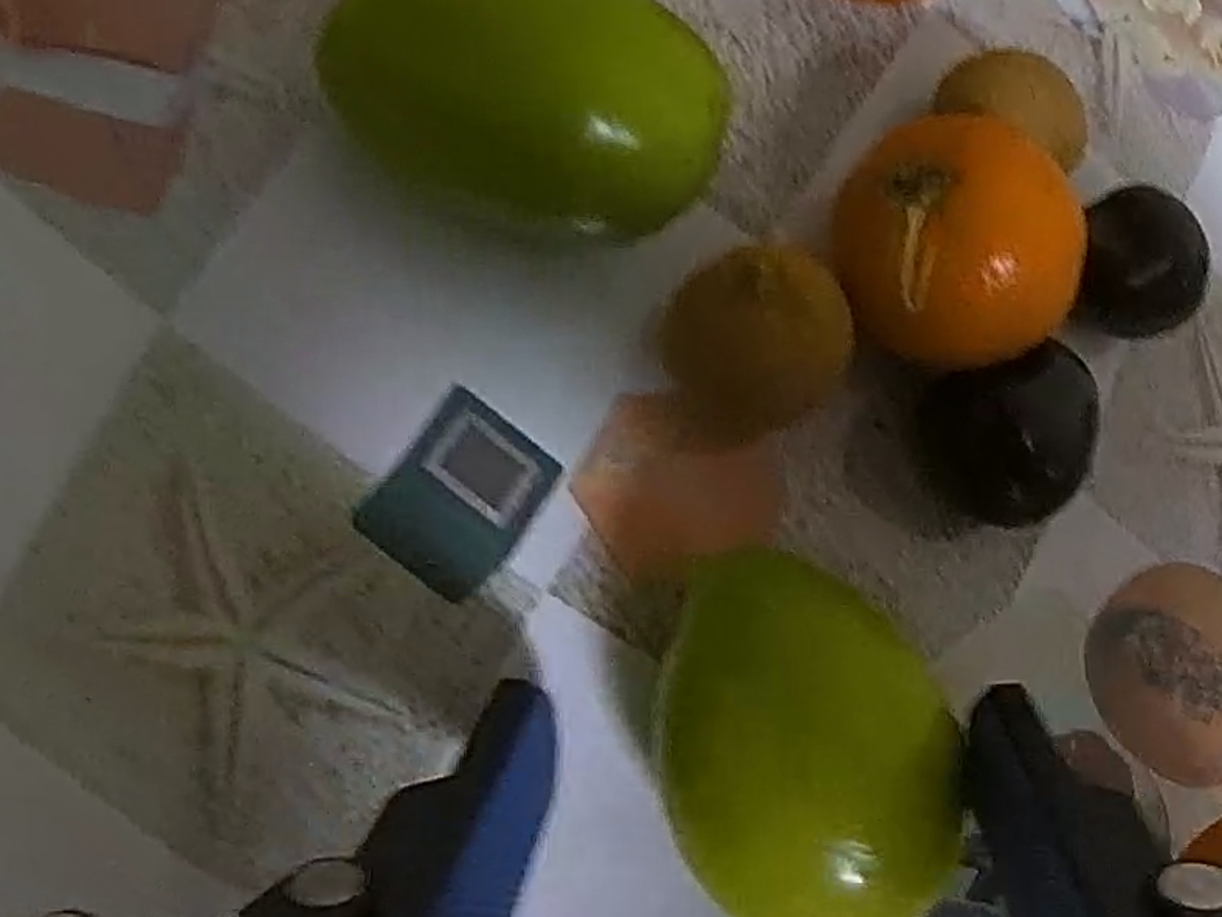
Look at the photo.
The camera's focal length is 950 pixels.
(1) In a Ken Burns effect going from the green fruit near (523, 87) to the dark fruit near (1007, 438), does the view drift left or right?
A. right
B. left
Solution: A.
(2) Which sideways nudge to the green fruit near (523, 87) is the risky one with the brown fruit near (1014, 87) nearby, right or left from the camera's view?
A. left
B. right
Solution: B.
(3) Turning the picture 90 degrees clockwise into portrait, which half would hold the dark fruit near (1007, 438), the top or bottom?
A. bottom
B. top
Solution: A.
